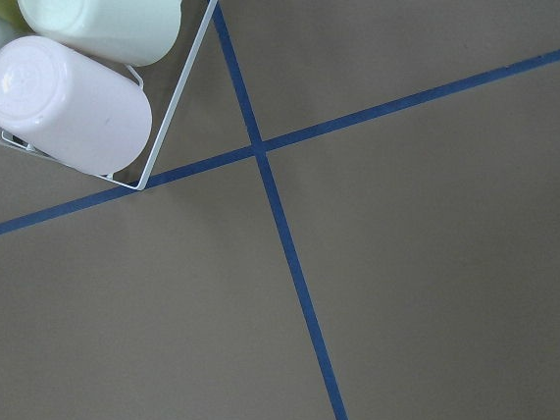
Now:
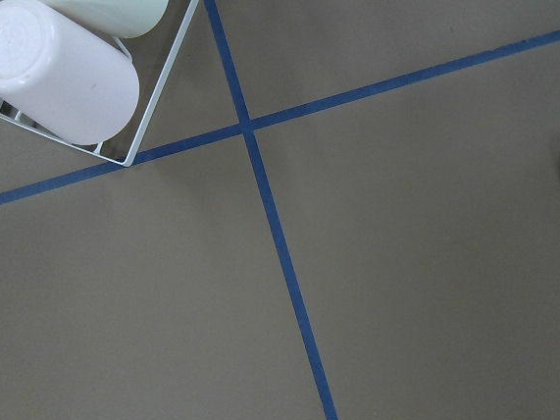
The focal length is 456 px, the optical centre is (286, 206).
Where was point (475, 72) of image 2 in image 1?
[489, 89]
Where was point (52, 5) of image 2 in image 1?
[65, 42]
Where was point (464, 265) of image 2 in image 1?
[481, 286]
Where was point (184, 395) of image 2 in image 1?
[201, 419]
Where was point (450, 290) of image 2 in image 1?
[467, 312]
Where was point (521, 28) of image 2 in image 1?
[536, 44]
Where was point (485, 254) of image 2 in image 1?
[503, 275]
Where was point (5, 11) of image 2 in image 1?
[19, 50]
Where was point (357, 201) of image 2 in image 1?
[371, 222]
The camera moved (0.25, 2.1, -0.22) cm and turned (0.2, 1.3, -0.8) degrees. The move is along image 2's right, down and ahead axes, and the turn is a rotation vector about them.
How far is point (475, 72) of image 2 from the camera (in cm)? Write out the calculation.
Match in image 1: (489, 89)
Lens distortion: small
Without the rotation = (489, 89) rotated by (-0.2, -1.3, 0.8) degrees = (478, 95)
Disparity in y = 95 - 72 = 23 px
Pixels from centre = 95 - 206 = -111 px
Depth = (focal length * move down - pixels from centre * move ahead) / disparity = (456 * 2.1 - (-111) * (-0.22)) / 23 = (957.6 - 24.42) / 23 = 933.18 / 23 = 40.6 cm
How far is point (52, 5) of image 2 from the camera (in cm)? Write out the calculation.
Match in image 1: (65, 42)
Lens distortion: small
Without the rotation = (65, 42) rotated by (-0.2, -1.3, 0.8) degrees = (55, 39)
Disparity in y = 39 - 5 = 34 px
Pixels from centre = 39 - 206 = -167 px
Depth = (focal length * move down - pixels from centre * move ahead) / disparity = (456 * 2.1 - (-167) * (-0.22)) / 34 = (957.6 - 36.74) / 34 = 920.86 / 34 = 27.1 cm
